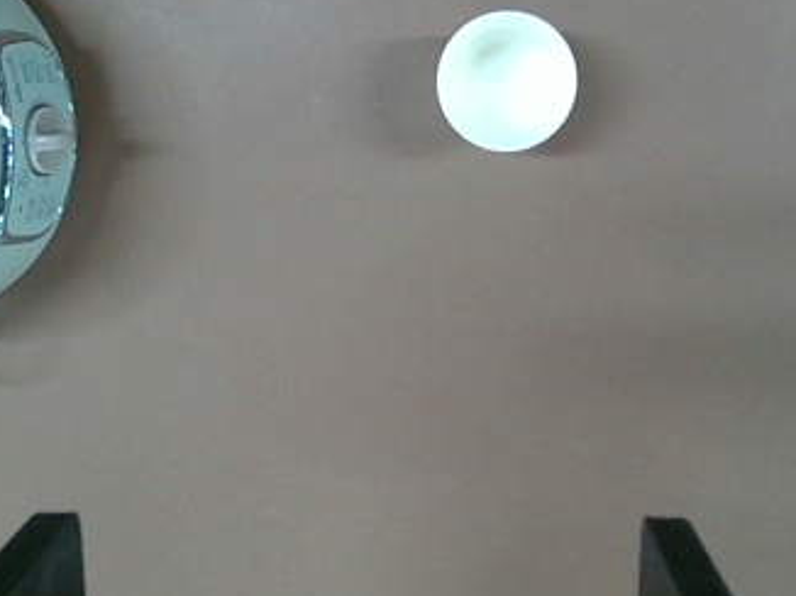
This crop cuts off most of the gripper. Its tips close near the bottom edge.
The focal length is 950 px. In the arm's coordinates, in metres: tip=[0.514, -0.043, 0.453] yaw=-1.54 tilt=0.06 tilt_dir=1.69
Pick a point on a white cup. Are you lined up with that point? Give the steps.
White cup: pixel (506, 67)
Going straight down, the gripper lands at: (450, 240)
Gap right in the picture ≈ 0.035 m
Gap up in the picture ≈ 0.107 m
Picture right, in the arm's axes = (cos(yaw), sin(yaw)) = (cos(-1.54), sin(-1.54)) = (0.031, -1.000)
Picture up, in the arm's axes = (-sin(yaw), cos(yaw)) = (1.000, 0.031)
Move = gap right · picture right + gap up · picture up = 0.035 · (0.031, -1.000) + 0.107 · (1.000, 0.031) = (0.108, -0.032) m
Target = tip + move = (0.514, -0.043) + (0.108, -0.032) = (0.622, -0.075) m
Distance to move = √(0.108² + (-0.032)²) = 0.113 m
Lined up (within 0.02 m)? 0.113 ≥ 0.02, so no
